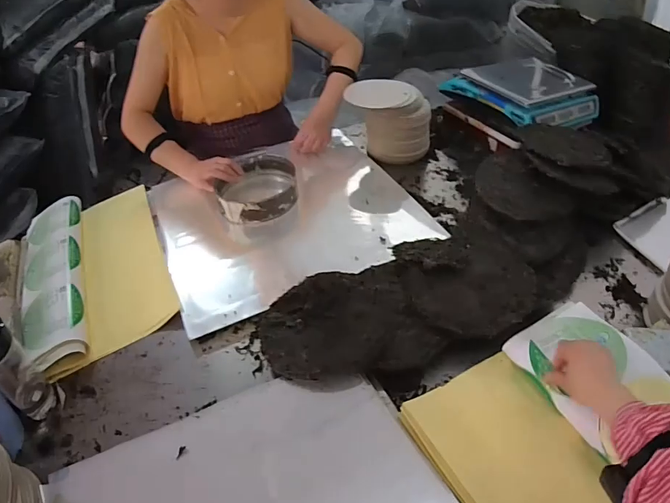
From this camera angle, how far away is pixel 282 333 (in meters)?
0.65

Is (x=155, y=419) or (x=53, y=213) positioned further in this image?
(x=53, y=213)

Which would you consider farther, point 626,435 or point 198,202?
point 198,202

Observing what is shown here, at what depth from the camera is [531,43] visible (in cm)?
148.8

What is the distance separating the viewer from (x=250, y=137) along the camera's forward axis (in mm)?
1073

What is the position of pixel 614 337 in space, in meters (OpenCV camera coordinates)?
(0.421, 0.126, 0.577)

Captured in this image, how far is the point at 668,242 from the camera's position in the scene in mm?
789

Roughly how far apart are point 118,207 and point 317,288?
58.4cm

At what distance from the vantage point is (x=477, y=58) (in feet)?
7.41

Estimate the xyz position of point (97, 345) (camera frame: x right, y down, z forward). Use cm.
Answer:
(-41.7, 15.5, 69.2)

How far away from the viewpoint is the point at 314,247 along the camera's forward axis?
837mm

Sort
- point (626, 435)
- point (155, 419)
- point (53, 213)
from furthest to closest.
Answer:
1. point (53, 213)
2. point (155, 419)
3. point (626, 435)

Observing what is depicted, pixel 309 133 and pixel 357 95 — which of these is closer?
pixel 357 95

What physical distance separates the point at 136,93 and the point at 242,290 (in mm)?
589

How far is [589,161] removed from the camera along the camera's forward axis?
75.6 centimetres

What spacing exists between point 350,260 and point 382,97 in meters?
0.40

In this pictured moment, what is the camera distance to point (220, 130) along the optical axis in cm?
106.0

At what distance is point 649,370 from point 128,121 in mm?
1168

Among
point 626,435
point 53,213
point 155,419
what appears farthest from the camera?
point 53,213

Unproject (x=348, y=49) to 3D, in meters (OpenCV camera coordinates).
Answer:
(0.024, -0.525, 1.091)

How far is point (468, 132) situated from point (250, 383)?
82.8 centimetres

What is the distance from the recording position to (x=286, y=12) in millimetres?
994

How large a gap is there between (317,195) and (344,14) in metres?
1.25
